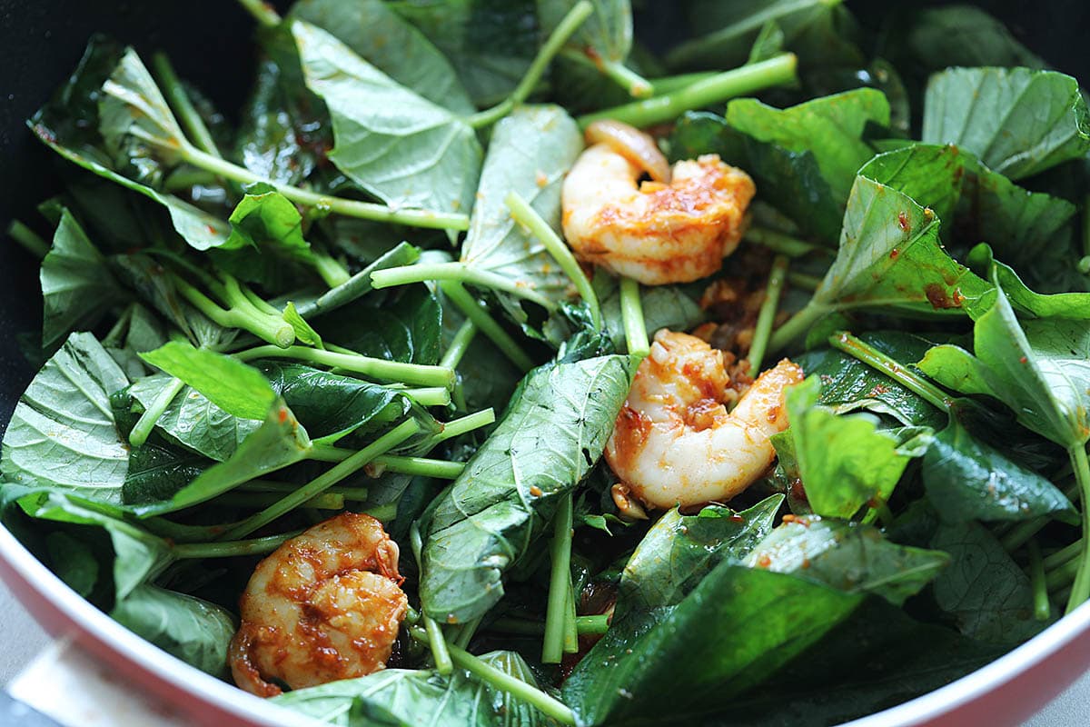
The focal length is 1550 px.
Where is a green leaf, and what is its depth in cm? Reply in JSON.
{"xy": [517, 482], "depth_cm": 30.4}
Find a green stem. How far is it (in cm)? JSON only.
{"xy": [328, 200], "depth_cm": 34.6}
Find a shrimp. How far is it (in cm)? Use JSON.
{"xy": [693, 427], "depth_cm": 32.5}
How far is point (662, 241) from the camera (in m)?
0.336
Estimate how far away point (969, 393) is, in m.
0.308
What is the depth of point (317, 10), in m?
0.379
